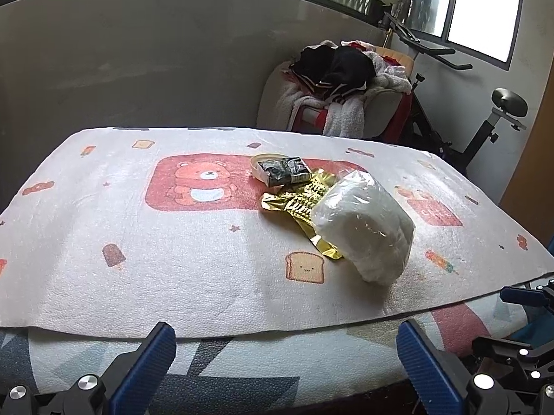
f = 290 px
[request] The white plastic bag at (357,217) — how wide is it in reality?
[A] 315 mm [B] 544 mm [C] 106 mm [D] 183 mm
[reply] C
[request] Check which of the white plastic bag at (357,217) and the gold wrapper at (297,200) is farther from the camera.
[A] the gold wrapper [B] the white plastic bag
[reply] A
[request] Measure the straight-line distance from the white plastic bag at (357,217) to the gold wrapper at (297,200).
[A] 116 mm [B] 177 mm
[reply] A
